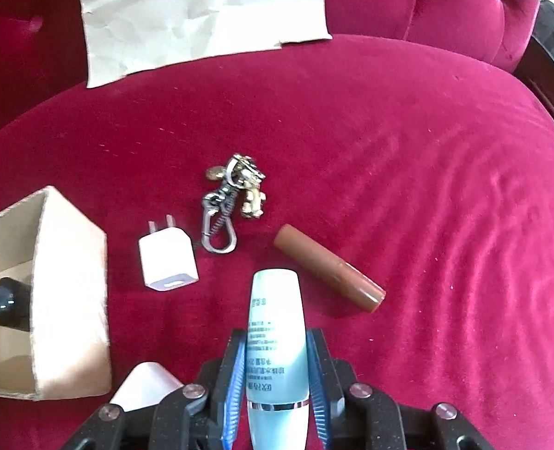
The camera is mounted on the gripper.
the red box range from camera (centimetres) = not in view
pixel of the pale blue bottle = (277, 359)
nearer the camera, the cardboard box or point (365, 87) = cardboard box
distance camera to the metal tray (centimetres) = not found
